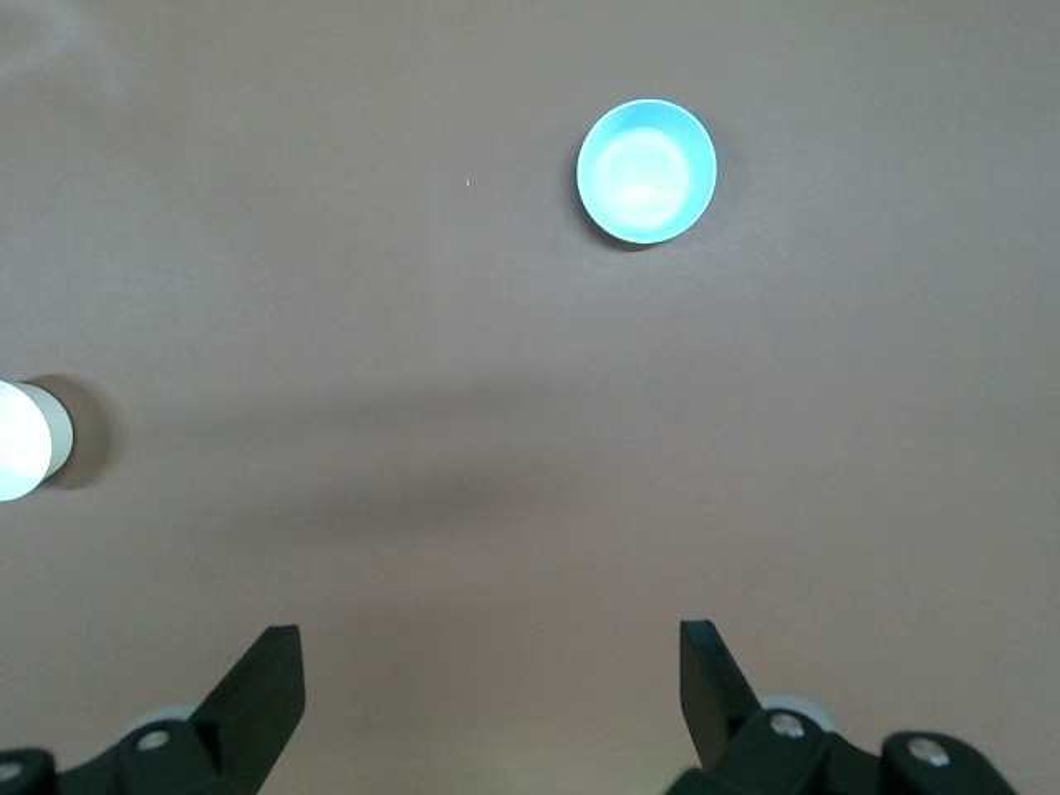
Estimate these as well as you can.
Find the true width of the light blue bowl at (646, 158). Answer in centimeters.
12.4 cm

